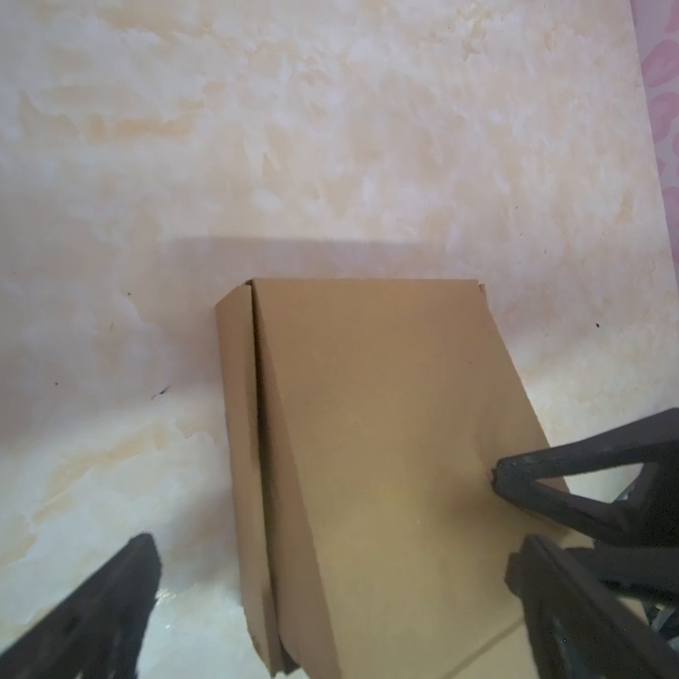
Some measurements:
Q: need to line the fingers up with the cardboard located at (391, 411), which way, left or right?
A: right
Q: remaining end effector advance to the cardboard located at (391, 411), in centimeters? Just the number.
A: 7.4
